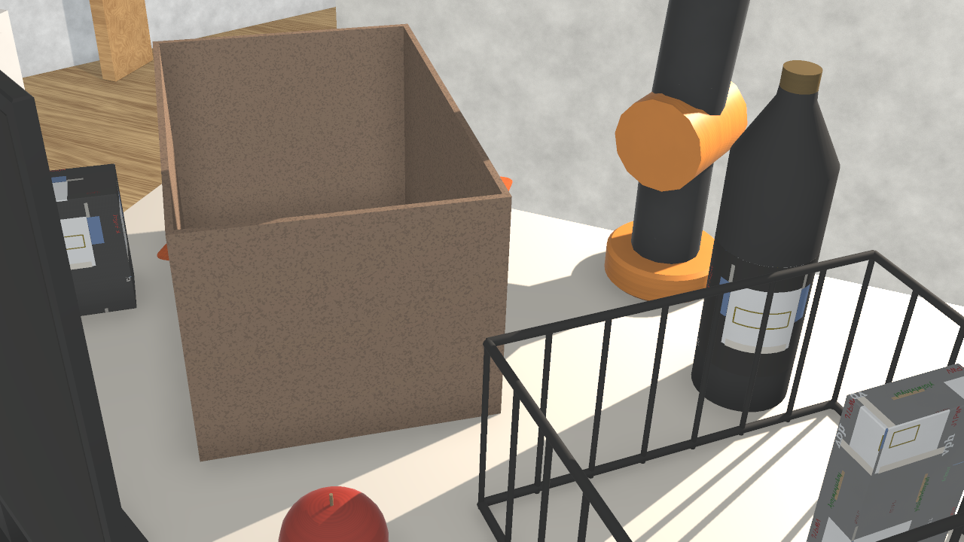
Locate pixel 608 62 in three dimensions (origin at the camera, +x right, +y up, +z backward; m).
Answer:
(0.177, 0.291, -1.519)

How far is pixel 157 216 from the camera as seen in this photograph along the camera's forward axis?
122.8cm

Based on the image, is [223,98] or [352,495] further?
[223,98]

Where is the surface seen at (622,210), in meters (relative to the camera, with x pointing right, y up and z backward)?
(0.211, 0.091, -1.632)

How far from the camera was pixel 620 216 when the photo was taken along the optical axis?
1639 millimetres

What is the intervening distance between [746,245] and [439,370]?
0.275 metres

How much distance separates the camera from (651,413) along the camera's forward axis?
88.4 cm

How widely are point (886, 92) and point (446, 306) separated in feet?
2.622

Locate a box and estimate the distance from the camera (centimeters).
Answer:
(96, 238), 102.5 centimeters

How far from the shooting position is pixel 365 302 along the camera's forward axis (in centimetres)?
85.8

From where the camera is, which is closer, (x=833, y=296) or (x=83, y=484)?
(x=83, y=484)

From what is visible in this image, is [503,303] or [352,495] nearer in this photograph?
[352,495]

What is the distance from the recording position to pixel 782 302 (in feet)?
2.983

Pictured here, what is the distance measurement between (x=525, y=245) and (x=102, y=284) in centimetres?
44.4

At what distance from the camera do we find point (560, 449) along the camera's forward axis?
68.0 cm

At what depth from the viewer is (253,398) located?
880mm

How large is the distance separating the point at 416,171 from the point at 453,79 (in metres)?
0.487

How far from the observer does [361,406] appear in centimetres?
91.4
